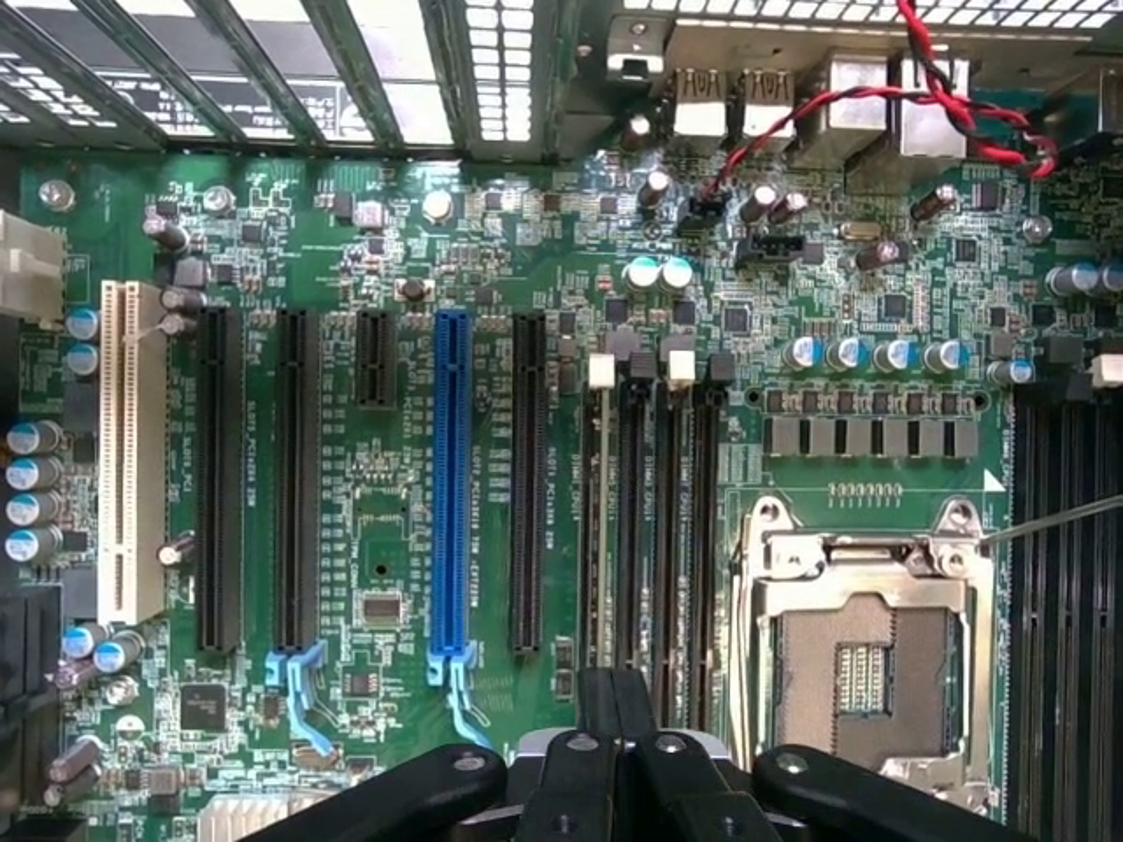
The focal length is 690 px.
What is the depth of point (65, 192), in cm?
18.1
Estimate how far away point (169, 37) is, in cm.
13.2
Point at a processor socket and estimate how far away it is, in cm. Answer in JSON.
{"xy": [864, 649], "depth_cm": 19.5}
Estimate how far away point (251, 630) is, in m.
0.186
